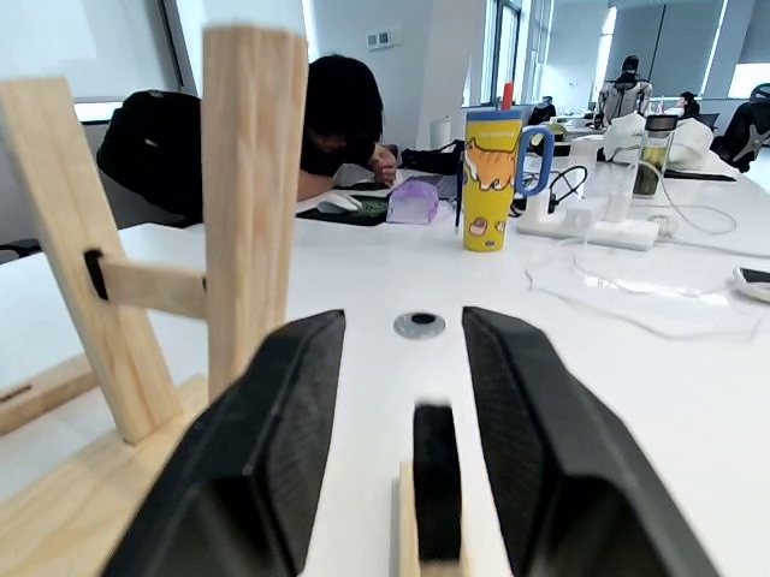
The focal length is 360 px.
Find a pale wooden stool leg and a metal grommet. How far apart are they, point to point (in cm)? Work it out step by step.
Pale wooden stool leg: at (43, 132), depth ≈ 19.9 cm
Metal grommet: at (421, 325), depth ≈ 40.3 cm
Difference in the image plane ≈ 25.6 cm
Depth difference = 40.3 − 19.9 = 20.4 cm
Distance = √(difference in the image plane² + depth difference²) = √(25.6² + 20.4²) = 32.7 cm
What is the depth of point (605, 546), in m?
0.05
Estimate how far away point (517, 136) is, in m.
0.53
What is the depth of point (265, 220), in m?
0.15
